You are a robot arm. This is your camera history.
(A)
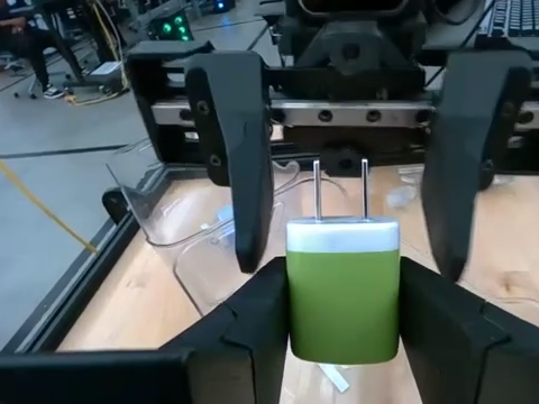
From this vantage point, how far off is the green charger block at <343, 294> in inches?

3.5

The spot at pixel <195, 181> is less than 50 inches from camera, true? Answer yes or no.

Yes

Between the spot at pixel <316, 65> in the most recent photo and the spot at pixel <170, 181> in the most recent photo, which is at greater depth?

spot at pixel <170, 181> in the most recent photo

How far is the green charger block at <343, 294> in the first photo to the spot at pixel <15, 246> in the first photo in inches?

103.1

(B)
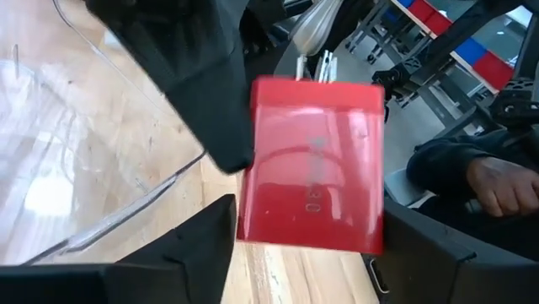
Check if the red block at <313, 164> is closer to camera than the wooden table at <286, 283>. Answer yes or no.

Yes

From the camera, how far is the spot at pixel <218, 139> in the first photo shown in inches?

6.3

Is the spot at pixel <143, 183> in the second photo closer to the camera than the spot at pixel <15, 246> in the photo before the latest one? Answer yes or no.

Yes

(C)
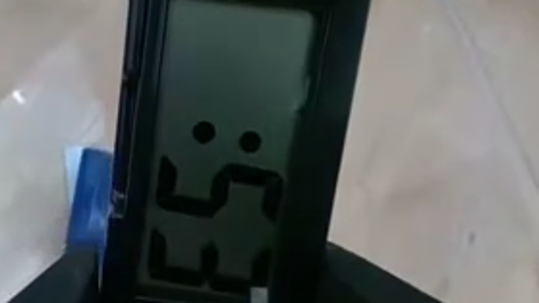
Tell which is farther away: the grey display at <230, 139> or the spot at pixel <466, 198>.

spot at pixel <466, 198>

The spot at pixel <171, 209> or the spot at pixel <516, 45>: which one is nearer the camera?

spot at pixel <171, 209>

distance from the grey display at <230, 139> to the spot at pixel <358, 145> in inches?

6.8

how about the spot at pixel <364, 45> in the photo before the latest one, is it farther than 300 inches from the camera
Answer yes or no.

No

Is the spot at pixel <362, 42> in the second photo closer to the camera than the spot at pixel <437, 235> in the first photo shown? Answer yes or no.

No

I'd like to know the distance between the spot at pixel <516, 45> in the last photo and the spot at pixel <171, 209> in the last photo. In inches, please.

10.9

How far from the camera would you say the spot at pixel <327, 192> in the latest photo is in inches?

3.9

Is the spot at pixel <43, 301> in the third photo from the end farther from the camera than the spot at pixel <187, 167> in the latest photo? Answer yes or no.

Yes

